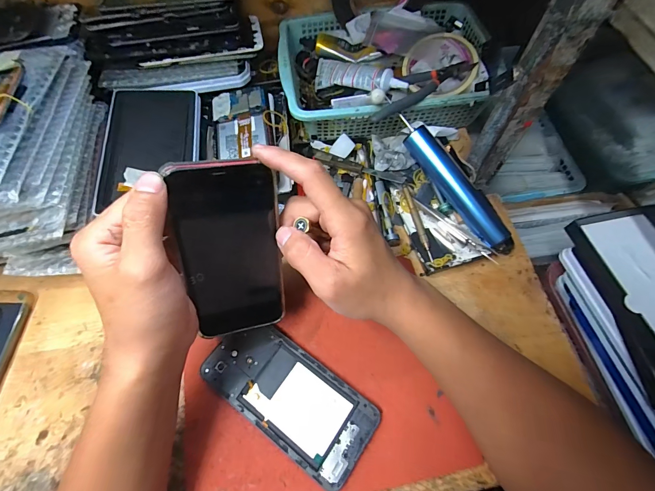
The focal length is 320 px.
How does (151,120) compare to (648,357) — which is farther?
(151,120)

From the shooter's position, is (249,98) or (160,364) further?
(249,98)

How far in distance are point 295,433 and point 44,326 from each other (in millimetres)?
297

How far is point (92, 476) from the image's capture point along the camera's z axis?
20.4cm

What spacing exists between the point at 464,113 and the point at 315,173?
11.62 inches

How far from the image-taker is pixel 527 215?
479 mm

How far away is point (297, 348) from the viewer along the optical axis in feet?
1.04

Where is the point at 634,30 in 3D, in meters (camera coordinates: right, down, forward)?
(0.209, -0.146, 0.218)

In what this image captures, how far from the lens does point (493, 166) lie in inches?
14.56

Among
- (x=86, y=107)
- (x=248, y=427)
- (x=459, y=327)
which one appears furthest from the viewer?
(x=86, y=107)

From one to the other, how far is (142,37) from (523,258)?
0.50 m

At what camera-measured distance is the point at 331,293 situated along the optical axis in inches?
8.68

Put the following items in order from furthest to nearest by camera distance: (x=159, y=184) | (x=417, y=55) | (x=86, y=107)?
(x=417, y=55) → (x=86, y=107) → (x=159, y=184)

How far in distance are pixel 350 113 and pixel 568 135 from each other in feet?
1.35

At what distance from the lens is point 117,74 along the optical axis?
0.40 m

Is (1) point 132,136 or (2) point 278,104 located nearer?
(1) point 132,136

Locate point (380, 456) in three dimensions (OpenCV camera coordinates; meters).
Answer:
(0.046, 0.185, 0.281)

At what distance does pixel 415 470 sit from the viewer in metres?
0.28

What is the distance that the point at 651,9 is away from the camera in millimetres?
204

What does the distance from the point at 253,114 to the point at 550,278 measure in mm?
411

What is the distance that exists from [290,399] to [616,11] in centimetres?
44.8

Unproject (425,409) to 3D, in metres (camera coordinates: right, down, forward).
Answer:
(0.090, 0.150, 0.294)

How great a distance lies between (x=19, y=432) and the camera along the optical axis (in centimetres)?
30.2
